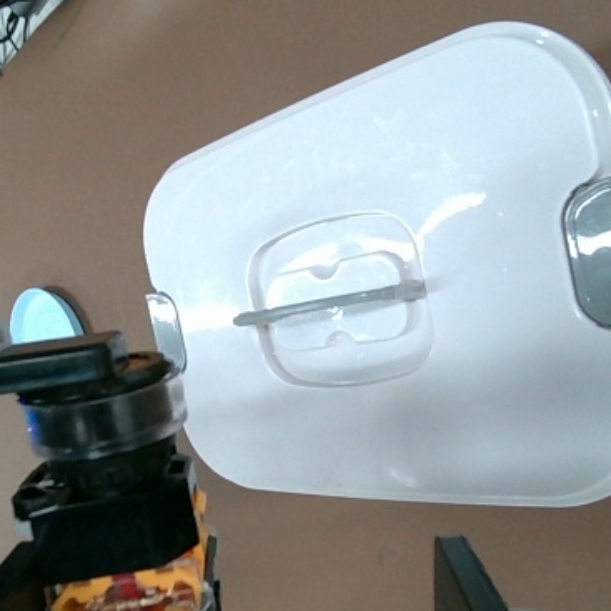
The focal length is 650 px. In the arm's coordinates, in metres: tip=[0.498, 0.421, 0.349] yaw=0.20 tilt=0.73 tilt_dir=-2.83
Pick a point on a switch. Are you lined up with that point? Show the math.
Switch: pixel (120, 553)
Going straight down, the gripper lands at: (531, 377)
Offset right in the image ≈ -0.013 m
Offset up in the image ≈ 0.007 m (as if seen from straight overhead; perspective puts the point's pixel below the landing spot)
Image right, in the arm's axes = (cos(yaw), sin(yaw)) = (cos(0.20), sin(0.20)) = (0.980, 0.199)
Image up, in the arm's axes = (-sin(yaw), cos(yaw)) = (-0.199, 0.980)
Move = offset right · image right + offset up · image up = -0.013 · (0.980, 0.199) + 0.007 · (-0.199, 0.980) = (-0.014, 0.004) m
New position = tip + move = (0.498, 0.421) + (-0.014, 0.004) = (0.484, 0.425) m
Distance to move = √((-0.014)² + 0.004²) = 0.015 m
Lined up (within 0.02 m)? 0.015 < 0.02, so yes
